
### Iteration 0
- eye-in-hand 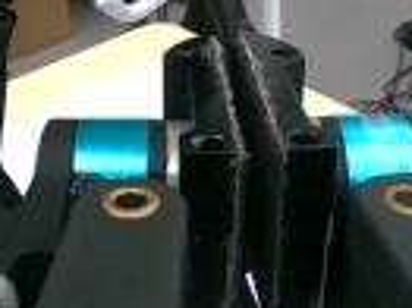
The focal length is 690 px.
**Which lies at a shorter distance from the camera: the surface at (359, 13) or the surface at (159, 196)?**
The surface at (159, 196).

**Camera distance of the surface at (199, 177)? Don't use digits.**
Eight centimetres.

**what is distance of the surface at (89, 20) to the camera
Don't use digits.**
Two hundred eighteen centimetres.

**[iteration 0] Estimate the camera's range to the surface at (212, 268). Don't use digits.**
Nine centimetres.

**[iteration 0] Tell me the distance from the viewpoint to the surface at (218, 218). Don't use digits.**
Eight centimetres.


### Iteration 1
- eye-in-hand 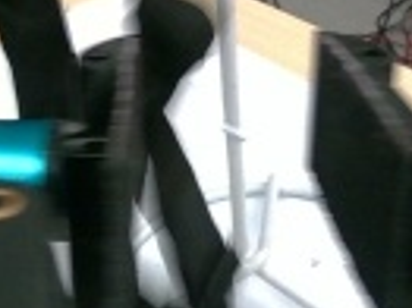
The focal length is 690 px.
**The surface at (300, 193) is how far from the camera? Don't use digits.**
Thirty-three centimetres.


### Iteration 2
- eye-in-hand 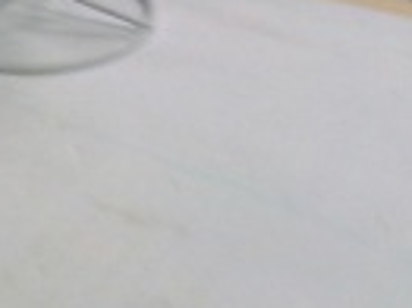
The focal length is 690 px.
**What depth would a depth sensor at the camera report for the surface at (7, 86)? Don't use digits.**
Thirty-seven centimetres.

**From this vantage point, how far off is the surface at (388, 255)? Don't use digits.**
Twenty-seven centimetres.

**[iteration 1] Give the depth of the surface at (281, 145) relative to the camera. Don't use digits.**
Thirty-six centimetres.

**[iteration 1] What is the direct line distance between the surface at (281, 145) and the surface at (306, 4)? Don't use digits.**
One hundred fifty-four centimetres.

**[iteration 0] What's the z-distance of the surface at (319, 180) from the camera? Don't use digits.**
Eight centimetres.

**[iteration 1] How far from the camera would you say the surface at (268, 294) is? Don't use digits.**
Twenty-nine centimetres.

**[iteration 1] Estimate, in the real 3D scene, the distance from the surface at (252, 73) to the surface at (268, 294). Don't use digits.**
Sixteen centimetres.

